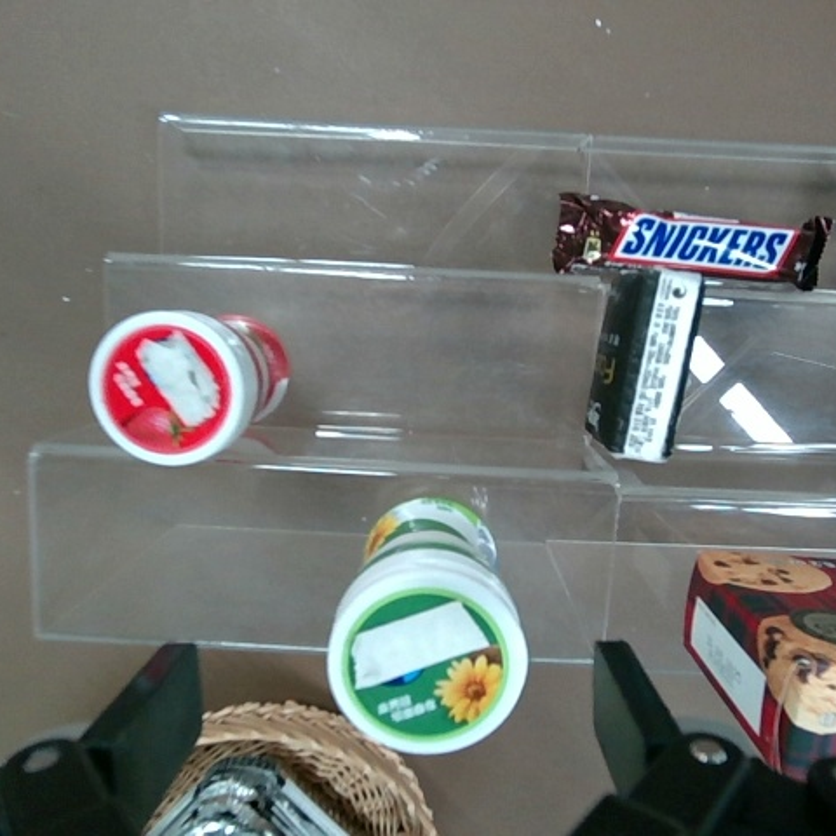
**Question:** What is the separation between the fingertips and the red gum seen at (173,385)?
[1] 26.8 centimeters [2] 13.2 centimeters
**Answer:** 2

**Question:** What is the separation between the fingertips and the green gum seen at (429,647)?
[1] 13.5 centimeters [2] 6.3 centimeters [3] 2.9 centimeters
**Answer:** 3

